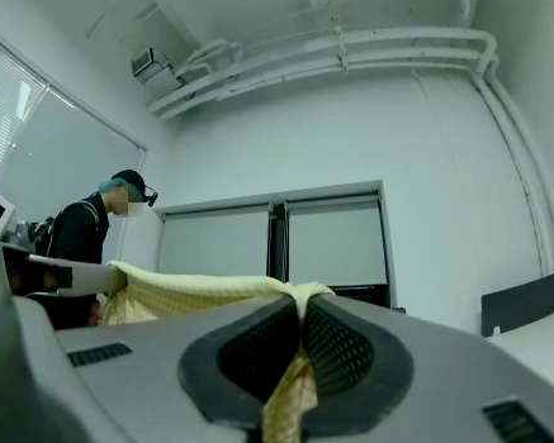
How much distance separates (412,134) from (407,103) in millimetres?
327

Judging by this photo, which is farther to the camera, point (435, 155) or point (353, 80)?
point (353, 80)

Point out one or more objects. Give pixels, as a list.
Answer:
- cloth (282, 413)

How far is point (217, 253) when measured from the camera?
5.201 ft

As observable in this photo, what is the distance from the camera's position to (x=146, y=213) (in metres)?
1.82

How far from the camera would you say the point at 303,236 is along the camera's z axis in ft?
4.54

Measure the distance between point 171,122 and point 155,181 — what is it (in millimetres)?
771

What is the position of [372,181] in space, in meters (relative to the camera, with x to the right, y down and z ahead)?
(0.605, -0.250, 1.107)

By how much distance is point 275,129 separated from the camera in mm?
1513

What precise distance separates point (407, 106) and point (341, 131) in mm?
573

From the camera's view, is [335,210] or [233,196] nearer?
[335,210]

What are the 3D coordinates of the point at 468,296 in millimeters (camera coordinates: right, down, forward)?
(1020, 459, 723)

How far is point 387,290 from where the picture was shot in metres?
1.10

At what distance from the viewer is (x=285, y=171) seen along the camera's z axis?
53.71 inches

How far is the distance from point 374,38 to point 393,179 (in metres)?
1.05

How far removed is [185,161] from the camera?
74.22 inches

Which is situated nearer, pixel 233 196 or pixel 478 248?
pixel 478 248

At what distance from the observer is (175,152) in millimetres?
2012
